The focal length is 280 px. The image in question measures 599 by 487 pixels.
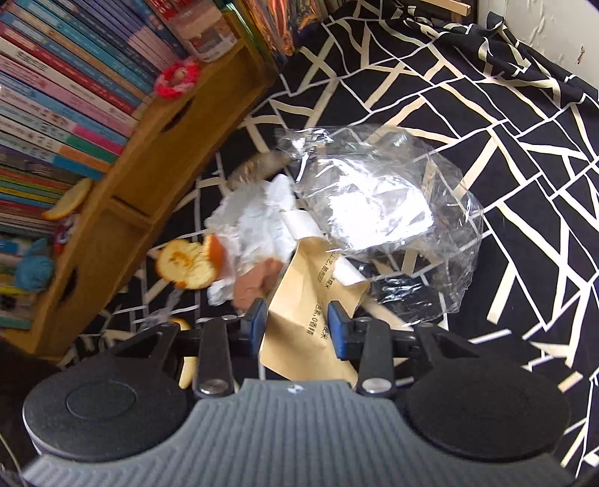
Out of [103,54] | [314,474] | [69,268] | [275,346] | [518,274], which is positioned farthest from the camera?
[69,268]

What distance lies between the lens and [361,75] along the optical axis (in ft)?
0.93

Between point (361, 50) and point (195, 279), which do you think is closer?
point (195, 279)

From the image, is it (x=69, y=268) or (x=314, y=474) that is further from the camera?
(x=69, y=268)

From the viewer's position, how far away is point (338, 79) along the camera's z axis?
286mm

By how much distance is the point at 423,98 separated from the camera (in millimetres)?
243

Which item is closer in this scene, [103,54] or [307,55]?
[103,54]

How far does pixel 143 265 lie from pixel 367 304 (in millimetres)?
244

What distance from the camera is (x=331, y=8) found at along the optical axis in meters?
0.27

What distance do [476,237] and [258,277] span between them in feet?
0.57

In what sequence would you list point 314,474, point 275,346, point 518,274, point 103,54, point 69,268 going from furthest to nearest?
point 69,268, point 103,54, point 518,274, point 275,346, point 314,474

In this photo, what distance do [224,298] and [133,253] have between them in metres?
0.15

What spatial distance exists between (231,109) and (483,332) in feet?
1.15

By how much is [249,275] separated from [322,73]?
0.24 meters

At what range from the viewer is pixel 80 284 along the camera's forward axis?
253mm

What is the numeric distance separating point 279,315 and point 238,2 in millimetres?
311

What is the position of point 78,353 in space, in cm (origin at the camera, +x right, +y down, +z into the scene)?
(-29.0, 15.4, 26.3)

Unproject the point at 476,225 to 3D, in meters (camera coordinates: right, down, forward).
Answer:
(0.144, -0.010, 0.189)

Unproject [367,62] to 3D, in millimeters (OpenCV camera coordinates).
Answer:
(88, -216, 287)

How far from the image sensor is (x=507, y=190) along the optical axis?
187 mm

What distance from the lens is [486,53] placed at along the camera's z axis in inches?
7.99

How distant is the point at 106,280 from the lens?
0.925 feet

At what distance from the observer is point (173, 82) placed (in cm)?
24.3
